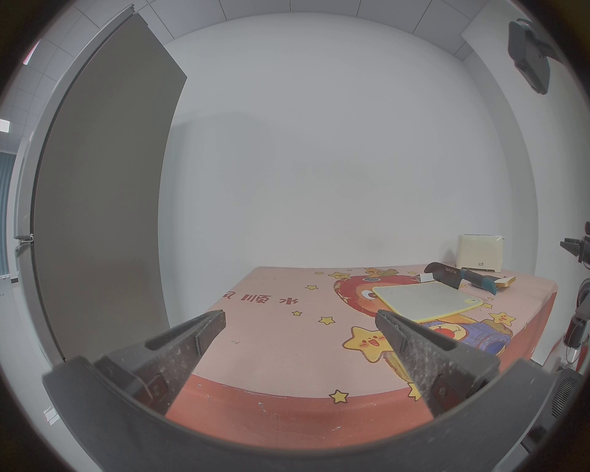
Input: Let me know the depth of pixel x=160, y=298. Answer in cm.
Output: 50.6 centimetres
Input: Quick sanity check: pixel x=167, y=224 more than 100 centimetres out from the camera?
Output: No
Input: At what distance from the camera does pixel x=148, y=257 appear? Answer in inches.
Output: 18.1 inches
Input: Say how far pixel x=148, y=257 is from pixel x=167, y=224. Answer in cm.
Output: 31.0 centimetres
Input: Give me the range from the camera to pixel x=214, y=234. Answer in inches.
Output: 27.6 inches
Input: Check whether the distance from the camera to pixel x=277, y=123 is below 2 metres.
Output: Yes
